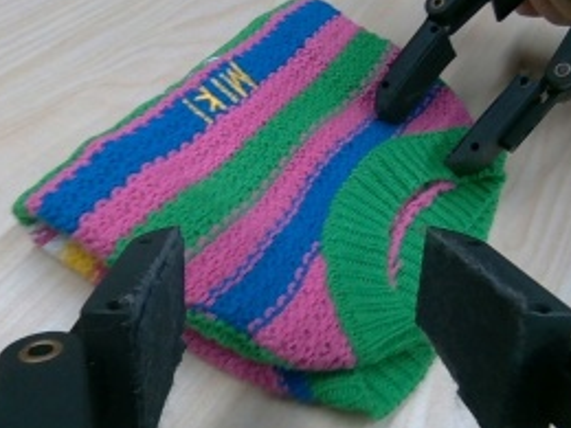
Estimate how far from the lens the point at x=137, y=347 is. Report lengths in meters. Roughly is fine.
About 0.07 meters from the camera.

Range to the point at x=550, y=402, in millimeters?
Approximately 73 millimeters.

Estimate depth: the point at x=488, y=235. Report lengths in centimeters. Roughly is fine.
Roughly 19 centimeters.

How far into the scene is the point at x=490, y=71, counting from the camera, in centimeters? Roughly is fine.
Depth: 26 centimeters.

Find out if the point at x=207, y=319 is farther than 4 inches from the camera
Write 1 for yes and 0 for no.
1

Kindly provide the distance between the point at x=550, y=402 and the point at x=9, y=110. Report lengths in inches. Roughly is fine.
Somewhere around 8 inches.

